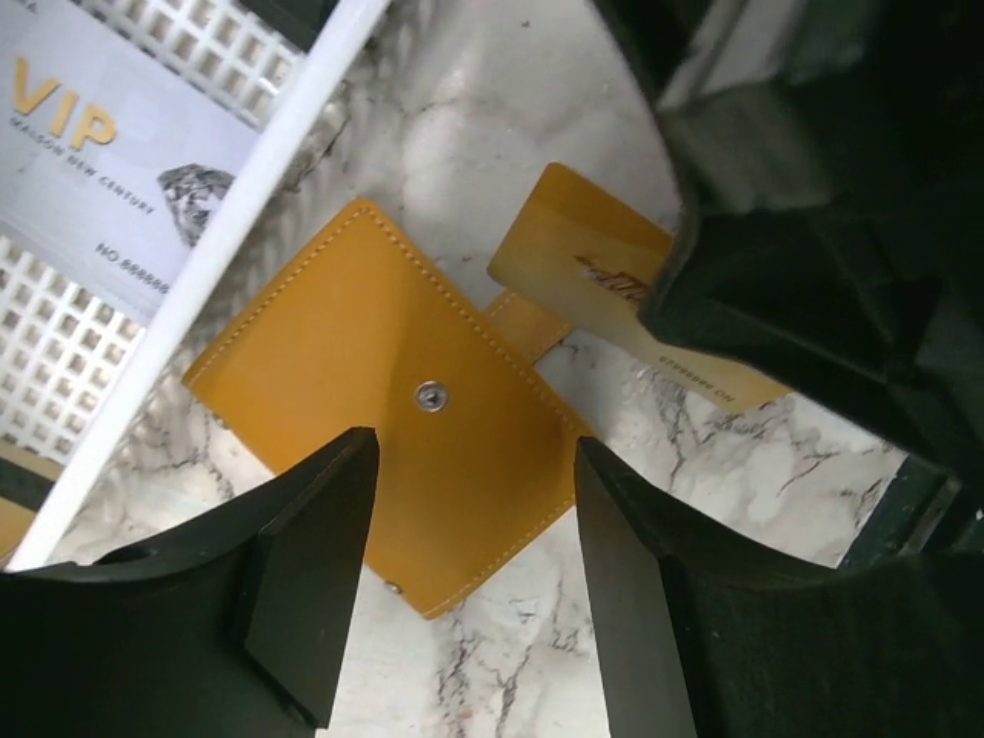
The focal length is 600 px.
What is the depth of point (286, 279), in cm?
15.7
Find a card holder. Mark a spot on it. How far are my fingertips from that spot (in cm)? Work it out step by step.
Where the fingertips would meet: at (470, 452), depth ≈ 14.9 cm
Card holder: at (360, 337), depth ≈ 16.3 cm
Forward = object depth − fingertip depth = 16.3 − 14.9 = 1.4 cm
Right of the fingertips ≈ -3.0 cm
Down from the fingertips ≈ -2.9 cm
Total distance = √(forward² + right² + down²) = √(1.4² + (-3.0)² + (-2.9)²) = 4.4 cm
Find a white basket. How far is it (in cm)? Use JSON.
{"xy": [77, 360], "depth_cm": 18.5}
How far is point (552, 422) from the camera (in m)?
0.168
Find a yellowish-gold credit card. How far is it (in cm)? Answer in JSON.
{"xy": [578, 252], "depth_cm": 14.0}
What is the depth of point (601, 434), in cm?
18.3
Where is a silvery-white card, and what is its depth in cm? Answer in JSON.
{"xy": [120, 160], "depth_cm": 15.3}
